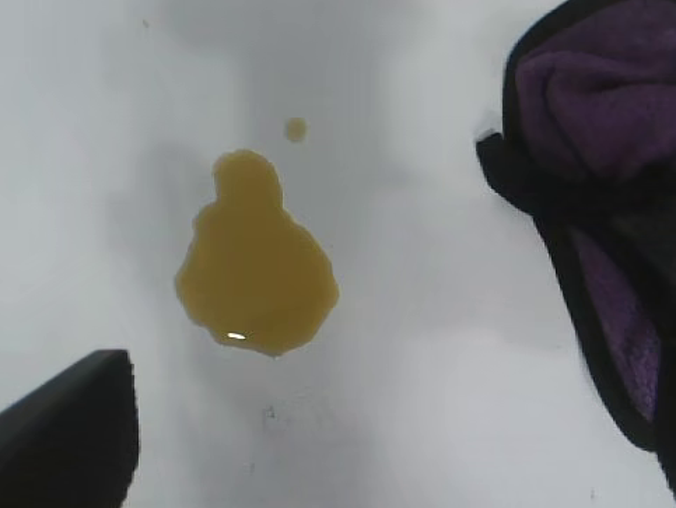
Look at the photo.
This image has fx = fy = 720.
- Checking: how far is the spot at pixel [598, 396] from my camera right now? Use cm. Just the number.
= 23.0
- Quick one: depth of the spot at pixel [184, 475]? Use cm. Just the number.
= 30.4
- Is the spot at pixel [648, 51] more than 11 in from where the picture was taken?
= No.
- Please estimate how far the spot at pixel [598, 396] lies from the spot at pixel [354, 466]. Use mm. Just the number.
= 93
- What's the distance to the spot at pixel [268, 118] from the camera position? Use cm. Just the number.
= 27.1
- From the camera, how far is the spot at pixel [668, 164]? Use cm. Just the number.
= 18.7
